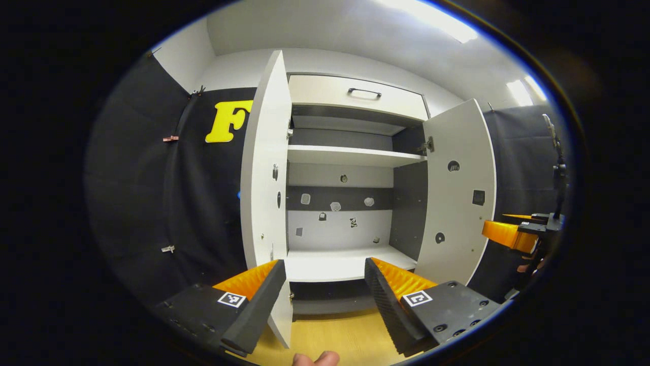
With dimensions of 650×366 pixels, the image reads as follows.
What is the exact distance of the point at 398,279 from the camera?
0.091m

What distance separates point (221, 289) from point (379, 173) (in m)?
0.660

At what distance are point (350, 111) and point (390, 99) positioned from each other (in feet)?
0.501

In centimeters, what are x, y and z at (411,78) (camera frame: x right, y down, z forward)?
(81.2, -113.2, 102.8)

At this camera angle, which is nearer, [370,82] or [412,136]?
[370,82]

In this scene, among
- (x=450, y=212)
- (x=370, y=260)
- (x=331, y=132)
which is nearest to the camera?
(x=370, y=260)

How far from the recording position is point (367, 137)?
64.8 centimetres

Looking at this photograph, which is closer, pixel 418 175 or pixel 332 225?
pixel 418 175

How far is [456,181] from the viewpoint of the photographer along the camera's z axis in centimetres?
33.7

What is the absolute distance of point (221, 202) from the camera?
66.9 cm

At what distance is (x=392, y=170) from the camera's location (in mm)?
649

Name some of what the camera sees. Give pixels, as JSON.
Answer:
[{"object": "shoe cabinet", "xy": [350, 152]}]

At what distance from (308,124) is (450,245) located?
26.99 inches

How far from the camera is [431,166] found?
414mm

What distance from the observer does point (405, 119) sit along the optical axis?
47.2 centimetres

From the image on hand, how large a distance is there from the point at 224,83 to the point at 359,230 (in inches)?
51.30

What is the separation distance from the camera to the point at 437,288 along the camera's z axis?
6.1 cm

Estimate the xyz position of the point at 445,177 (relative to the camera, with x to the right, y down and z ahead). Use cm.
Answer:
(34.2, -2.7, 36.3)
